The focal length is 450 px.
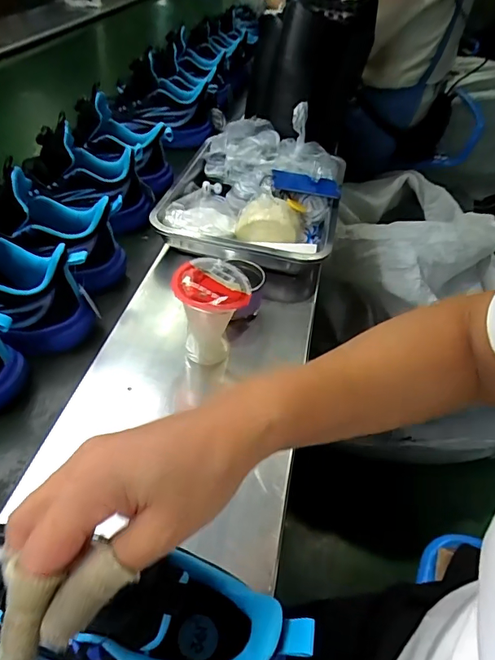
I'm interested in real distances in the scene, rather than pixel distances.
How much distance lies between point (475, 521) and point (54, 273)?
115.0cm

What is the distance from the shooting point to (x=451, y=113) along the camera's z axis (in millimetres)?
1603

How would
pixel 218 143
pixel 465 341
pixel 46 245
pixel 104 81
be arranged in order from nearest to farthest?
pixel 465 341
pixel 46 245
pixel 218 143
pixel 104 81

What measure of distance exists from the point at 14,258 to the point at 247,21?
7.707 ft

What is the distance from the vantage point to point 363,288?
101.1 cm

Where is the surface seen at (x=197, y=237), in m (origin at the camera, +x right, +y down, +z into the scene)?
(-0.069, -0.128, 0.625)

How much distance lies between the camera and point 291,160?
77.3cm

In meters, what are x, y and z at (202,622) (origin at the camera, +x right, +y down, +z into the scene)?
(-0.031, 0.198, 0.308)

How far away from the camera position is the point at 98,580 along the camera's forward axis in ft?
0.630

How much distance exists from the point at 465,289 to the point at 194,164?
2.404 feet

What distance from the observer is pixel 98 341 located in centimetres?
57.2

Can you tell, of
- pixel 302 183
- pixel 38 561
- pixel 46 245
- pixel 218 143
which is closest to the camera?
pixel 38 561

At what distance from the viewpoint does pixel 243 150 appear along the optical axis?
2.649ft

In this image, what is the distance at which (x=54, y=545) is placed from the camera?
0.609 feet

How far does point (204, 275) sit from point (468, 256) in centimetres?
80.9

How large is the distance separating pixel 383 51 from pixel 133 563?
135.6 centimetres

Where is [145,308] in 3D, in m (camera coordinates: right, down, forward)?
(-0.146, -0.031, 0.647)

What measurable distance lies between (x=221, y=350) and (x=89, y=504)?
329 millimetres

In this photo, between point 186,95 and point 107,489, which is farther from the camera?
point 186,95

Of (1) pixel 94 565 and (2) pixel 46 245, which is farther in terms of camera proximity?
(2) pixel 46 245

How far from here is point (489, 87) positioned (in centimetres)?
181.1

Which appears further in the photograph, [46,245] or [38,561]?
[46,245]

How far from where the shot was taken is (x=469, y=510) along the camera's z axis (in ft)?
3.774
